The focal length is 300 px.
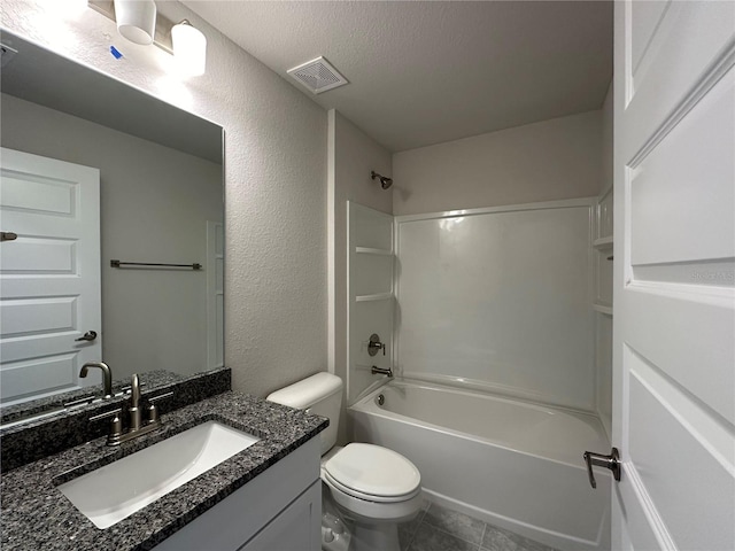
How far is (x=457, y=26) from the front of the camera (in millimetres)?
1318

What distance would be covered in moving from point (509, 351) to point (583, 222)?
1.03m

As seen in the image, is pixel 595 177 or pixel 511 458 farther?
pixel 595 177

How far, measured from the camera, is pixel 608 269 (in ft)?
5.92

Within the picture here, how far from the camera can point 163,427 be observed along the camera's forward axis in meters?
1.03

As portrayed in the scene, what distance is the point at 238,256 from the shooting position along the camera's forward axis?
1434mm

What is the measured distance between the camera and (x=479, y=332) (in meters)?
2.37

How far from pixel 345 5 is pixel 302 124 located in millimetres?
682

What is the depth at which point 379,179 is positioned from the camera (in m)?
2.49

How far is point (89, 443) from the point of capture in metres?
0.93

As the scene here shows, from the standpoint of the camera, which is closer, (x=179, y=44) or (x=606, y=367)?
(x=179, y=44)

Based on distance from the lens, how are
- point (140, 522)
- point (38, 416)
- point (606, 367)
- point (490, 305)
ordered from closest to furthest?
point (140, 522) → point (38, 416) → point (606, 367) → point (490, 305)

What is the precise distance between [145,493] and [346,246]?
1.53 meters

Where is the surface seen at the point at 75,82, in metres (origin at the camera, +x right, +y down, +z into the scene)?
(-0.92, -0.61, 0.96)

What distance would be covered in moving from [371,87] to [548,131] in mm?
1320

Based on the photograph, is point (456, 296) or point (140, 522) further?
point (456, 296)

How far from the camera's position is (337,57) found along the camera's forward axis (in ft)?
4.95

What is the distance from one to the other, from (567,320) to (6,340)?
2671 millimetres

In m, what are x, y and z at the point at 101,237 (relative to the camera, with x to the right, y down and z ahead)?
(-0.89, -0.13, 1.02)

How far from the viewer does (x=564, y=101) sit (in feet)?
6.24

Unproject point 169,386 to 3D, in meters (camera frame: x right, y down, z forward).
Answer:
(-0.74, 0.42, 1.14)

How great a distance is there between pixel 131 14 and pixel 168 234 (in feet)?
2.32

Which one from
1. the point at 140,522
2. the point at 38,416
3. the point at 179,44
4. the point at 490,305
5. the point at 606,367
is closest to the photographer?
the point at 140,522
